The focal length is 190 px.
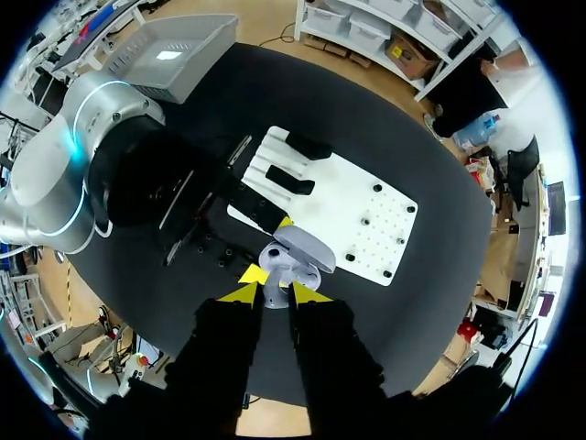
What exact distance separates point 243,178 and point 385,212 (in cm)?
23.4

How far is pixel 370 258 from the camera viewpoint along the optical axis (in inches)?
11.15

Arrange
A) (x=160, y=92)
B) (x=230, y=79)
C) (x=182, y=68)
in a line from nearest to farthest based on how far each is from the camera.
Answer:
(x=182, y=68) < (x=160, y=92) < (x=230, y=79)

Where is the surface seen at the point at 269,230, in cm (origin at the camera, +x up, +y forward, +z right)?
(-1.2, 14.2, -0.9)

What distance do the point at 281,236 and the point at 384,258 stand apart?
0.240m

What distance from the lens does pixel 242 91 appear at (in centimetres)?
30.0

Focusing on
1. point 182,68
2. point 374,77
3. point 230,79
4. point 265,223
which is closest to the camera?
point 265,223

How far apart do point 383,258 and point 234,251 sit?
25.2cm

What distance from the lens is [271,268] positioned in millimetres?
137

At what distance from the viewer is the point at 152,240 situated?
0.274 meters

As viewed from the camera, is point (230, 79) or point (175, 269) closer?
point (175, 269)

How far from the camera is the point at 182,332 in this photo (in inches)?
10.50

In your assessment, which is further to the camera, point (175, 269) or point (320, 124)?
point (320, 124)

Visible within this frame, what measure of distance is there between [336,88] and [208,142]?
260mm

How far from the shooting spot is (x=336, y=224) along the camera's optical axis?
0.932 feet

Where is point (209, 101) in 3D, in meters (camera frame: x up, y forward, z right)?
(0.208, 0.296, -0.134)

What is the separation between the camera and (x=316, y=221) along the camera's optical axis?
0.928 ft

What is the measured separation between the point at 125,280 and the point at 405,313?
0.545 metres

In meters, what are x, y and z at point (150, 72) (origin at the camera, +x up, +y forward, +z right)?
(0.347, 0.296, -0.322)

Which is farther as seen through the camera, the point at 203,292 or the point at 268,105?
the point at 268,105

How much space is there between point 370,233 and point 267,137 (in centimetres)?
22.2

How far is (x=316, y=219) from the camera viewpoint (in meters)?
0.283

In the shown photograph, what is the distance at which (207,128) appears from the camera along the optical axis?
29.2 centimetres
